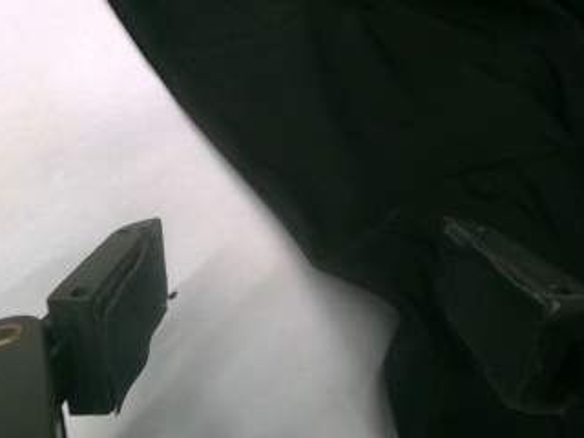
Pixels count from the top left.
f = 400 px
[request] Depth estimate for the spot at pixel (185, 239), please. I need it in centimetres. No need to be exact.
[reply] 13 cm
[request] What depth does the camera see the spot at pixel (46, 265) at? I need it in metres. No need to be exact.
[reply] 0.12 m
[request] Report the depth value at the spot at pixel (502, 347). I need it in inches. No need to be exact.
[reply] 3 in
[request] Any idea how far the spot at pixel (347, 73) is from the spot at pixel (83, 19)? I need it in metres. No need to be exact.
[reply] 0.12 m
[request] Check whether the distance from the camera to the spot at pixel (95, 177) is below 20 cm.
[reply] Yes
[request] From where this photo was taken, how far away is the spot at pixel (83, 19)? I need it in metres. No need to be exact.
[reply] 0.17 m
